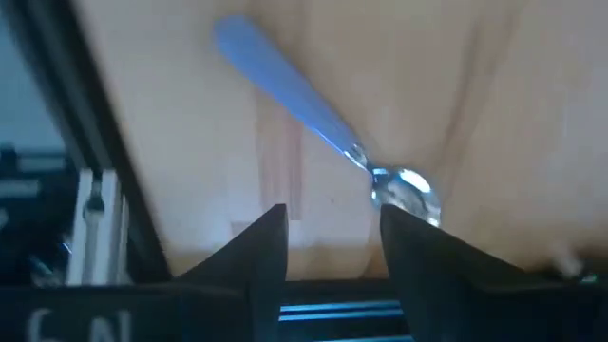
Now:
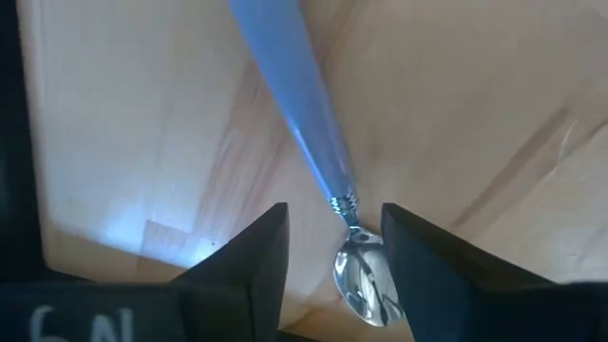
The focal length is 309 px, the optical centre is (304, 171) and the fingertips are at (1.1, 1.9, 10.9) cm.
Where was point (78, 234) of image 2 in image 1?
[190, 249]
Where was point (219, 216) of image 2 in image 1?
[277, 199]
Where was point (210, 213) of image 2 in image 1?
[270, 199]
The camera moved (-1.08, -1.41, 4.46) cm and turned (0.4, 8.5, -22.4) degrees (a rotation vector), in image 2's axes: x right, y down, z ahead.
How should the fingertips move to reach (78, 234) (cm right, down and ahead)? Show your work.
In image 1: (190, 249)
Lens distortion: small
Without the rotation = (190, 249) rotated by (-0.4, -8.5, 22.4) degrees = (111, 195)
Disparity in y = 195 - 234 = -39 px
Pixels from centre = 195 - 171 = 24 px
Depth = (focal length * move down - pixels from centre * move ahead) / disparity = (309 * (-1.41) - 24 * 4.46) / (-39) = (-435.69 - 107.04) / (-39) = -542.73 / (-39) = 13.9 cm
Right of the camera = (x - centre x) * depth / focal length = (78 - 304) * 13.9 / 309 = -10.2 cm
Down from the camera = (y - centre y) * depth / focal length = (234 - 171) * 13.9 / 309 = 2.8 cm
From the fingertips = (right, down, depth) - fingertips = (-10.2, 2.8, 13.9) - (1.1, 1.9, 10.9) = (-11.3, 0.9, 3.0) cm
If I closed now, would that point be between the fingertips? no
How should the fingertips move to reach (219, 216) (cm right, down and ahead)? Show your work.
In image 1: (277, 199)
Lens distortion: small
Without the rotation = (277, 199) rotated by (-0.4, -8.5, 22.4) degrees = (222, 180)
Disparity in y = 180 - 216 = -36 px
Pixels from centre = 180 - 171 = 9 px
Depth = (focal length * move down - pixels from centre * move ahead) / disparity = (309 * (-1.41) - 9 * 4.46) / (-36) = (-435.69 - 40.14) / (-36) = -475.83 / (-36) = 13.2 cm
Right of the camera = (x - centre x) * depth / focal length = (219 - 304) * 13.2 / 309 = -3.6 cm
Down from the camera = (y - centre y) * depth / focal length = (216 - 171) * 13.2 / 309 = 1.9 cm
From the fingertips = (right, down, depth) - fingertips = (-3.6, 1.9, 13.2) - (1.1, 1.9, 10.9) = (-4.7, 0.0, 2.3) cm
If I closed now, would that point be between the fingertips? no
